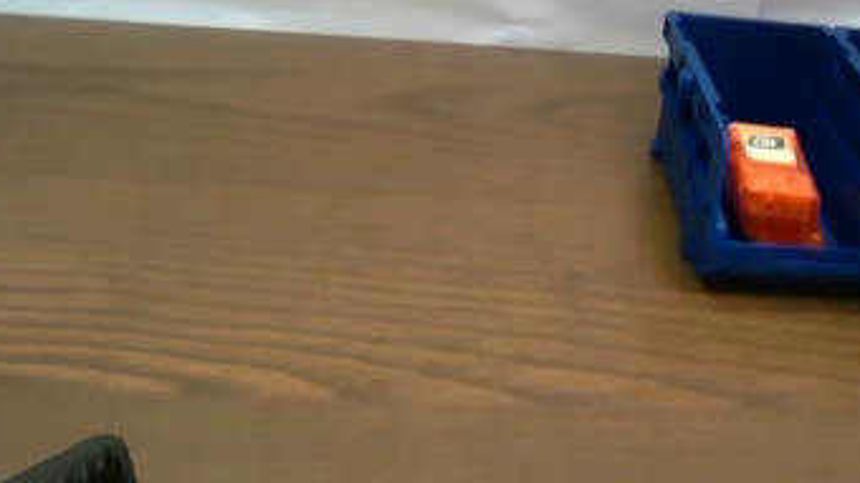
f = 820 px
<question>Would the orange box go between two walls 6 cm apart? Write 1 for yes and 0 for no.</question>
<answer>1</answer>
